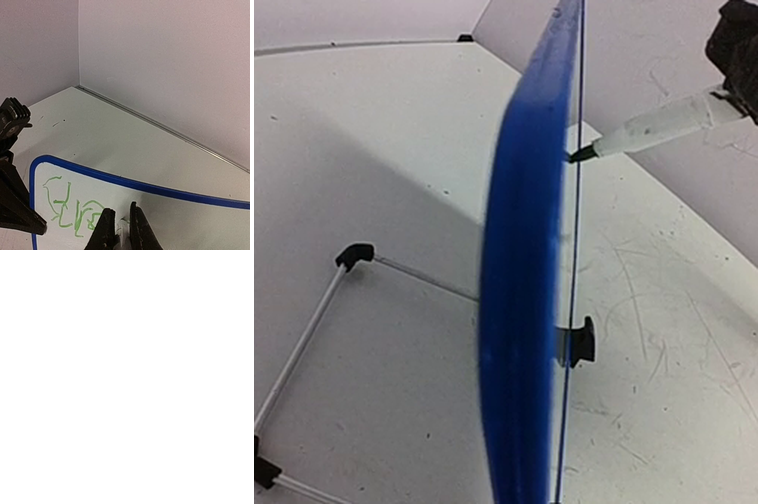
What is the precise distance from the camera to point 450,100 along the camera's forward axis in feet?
1.871

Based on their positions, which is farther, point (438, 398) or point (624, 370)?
point (624, 370)

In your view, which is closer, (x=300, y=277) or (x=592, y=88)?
(x=300, y=277)

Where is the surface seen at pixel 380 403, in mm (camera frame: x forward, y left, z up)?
(247, 65, -78)

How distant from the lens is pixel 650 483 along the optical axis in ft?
0.949

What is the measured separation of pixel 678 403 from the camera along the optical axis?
36.4cm

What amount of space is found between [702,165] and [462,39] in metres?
0.434

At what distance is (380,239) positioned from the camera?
0.339m

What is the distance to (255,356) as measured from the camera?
0.755 ft

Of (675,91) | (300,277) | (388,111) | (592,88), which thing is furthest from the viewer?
(592,88)

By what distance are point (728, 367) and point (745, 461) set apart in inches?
4.48

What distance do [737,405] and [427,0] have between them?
631 millimetres

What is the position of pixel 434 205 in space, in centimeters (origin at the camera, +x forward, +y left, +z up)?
(40.0, 5.7, 3.7)

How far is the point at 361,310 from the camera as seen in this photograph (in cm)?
28.7

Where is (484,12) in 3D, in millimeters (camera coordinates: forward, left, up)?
(785, 40, 402)

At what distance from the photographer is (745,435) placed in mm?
374

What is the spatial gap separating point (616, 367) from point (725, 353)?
0.543ft

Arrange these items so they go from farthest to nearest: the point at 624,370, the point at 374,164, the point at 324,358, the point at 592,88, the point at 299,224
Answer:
the point at 592,88
the point at 374,164
the point at 624,370
the point at 299,224
the point at 324,358

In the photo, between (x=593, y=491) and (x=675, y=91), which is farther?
(x=675, y=91)

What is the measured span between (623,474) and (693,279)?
0.309 meters

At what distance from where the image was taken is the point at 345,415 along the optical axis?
9.14 inches

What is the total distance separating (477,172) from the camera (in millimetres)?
473

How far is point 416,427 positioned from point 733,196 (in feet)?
2.002
